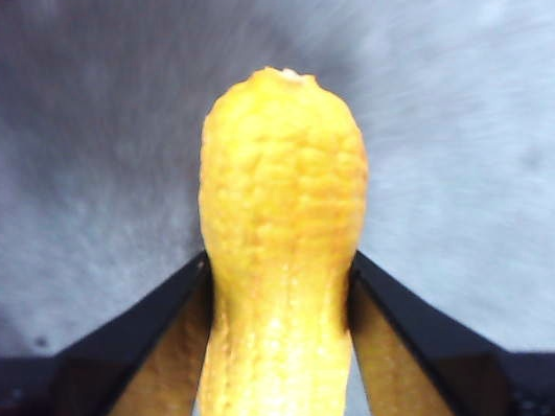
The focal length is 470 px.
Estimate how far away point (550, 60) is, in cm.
19.2
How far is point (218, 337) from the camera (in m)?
0.123
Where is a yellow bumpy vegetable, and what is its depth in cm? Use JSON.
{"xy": [284, 167], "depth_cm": 11.1}
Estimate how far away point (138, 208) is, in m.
0.159
